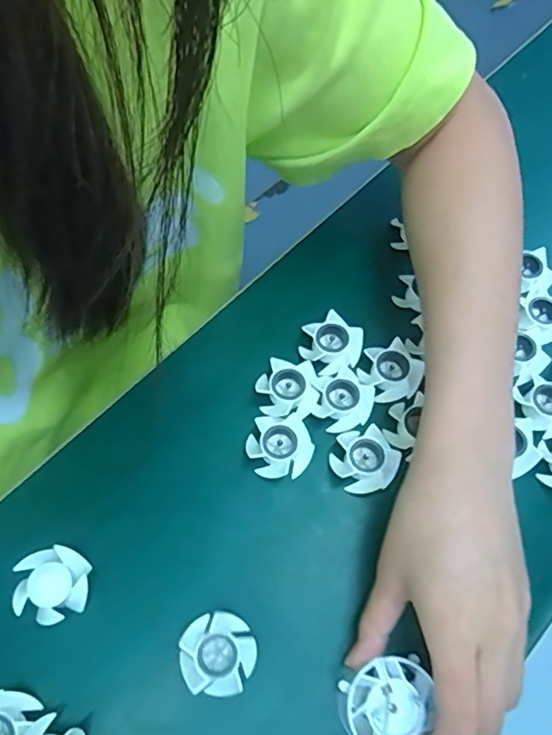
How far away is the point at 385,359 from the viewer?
0.377 metres

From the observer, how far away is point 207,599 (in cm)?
33.6

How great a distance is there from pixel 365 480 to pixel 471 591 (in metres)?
0.108

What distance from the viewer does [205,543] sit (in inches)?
13.73

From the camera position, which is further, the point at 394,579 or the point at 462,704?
the point at 394,579

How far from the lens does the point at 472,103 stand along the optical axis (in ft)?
1.118

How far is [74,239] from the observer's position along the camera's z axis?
26.2 centimetres

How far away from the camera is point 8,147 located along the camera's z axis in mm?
208

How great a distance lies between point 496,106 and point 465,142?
0.043 m

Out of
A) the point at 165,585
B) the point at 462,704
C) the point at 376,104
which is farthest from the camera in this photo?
the point at 165,585

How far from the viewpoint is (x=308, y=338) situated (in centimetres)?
39.0

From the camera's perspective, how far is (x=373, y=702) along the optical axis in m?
0.276

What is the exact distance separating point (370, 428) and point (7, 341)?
9.04 inches

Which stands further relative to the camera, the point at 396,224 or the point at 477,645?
the point at 396,224

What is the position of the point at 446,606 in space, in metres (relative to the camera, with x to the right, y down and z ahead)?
(0.078, 0.110, 0.244)

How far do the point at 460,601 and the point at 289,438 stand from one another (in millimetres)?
145

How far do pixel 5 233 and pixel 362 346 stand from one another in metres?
0.226

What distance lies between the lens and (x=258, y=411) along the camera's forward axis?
37.4 cm

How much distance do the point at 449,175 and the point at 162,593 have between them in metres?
0.305

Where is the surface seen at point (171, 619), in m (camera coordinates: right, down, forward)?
(-0.064, 0.156, 0.328)

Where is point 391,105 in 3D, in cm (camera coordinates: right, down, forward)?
(6.2, -14.0, 30.4)

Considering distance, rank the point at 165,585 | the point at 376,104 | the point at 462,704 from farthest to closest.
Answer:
the point at 165,585 > the point at 376,104 > the point at 462,704

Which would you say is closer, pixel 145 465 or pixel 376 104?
pixel 376 104
